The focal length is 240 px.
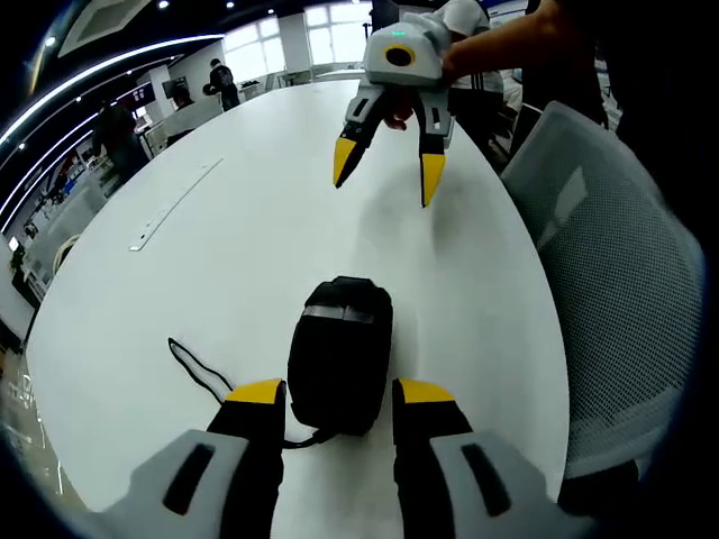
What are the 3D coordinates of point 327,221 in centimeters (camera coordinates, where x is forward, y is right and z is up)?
(26.9, -2.8, 5.8)

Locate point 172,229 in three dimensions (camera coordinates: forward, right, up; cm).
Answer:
(29.8, -28.8, 6.8)

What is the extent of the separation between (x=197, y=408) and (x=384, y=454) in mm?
153

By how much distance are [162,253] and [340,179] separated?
0.277 m

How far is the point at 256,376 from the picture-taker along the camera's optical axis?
0.535ft

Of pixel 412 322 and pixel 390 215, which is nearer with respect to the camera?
pixel 412 322

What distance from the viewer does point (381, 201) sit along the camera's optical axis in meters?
0.289

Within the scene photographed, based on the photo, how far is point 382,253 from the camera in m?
0.234

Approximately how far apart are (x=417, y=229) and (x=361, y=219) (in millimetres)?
65

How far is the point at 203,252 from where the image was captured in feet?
0.838

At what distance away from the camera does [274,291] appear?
0.698 feet

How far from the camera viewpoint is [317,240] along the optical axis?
250 mm

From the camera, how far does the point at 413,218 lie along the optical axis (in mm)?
265

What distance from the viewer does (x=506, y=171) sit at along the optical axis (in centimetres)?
32.6

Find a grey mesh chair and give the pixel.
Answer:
(607,281)

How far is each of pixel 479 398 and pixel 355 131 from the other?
10.26 inches

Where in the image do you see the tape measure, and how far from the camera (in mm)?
(338, 354), 94 mm

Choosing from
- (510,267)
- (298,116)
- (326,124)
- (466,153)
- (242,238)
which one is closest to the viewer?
(510,267)

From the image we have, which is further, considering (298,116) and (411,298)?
(298,116)
